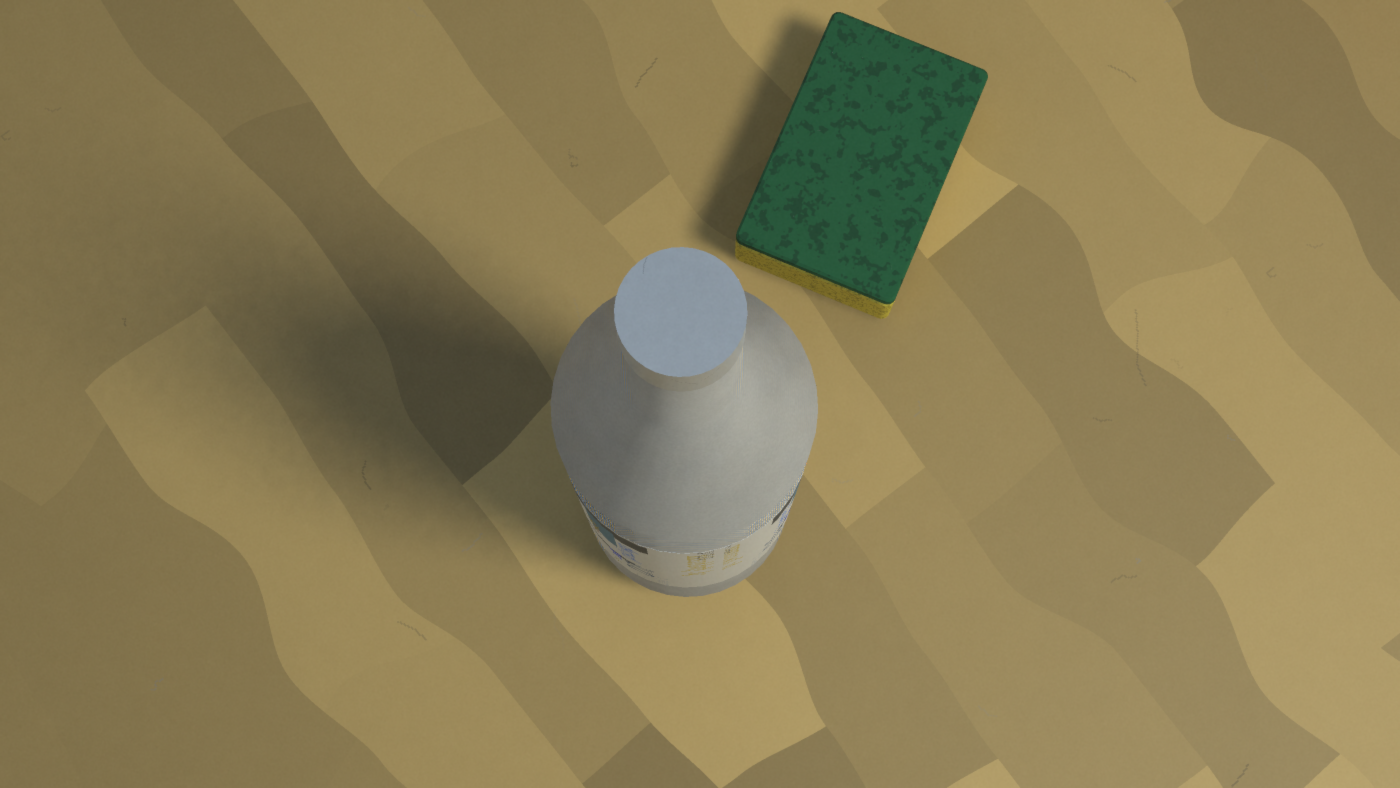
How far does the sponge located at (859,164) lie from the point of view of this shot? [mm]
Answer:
719 mm
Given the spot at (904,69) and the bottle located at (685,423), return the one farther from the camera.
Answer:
The spot at (904,69)
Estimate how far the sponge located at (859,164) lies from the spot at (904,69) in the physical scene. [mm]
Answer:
42 mm
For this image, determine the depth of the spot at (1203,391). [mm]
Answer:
733 mm
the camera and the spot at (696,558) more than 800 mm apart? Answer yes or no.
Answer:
No
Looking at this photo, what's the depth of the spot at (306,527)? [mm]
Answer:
723 mm
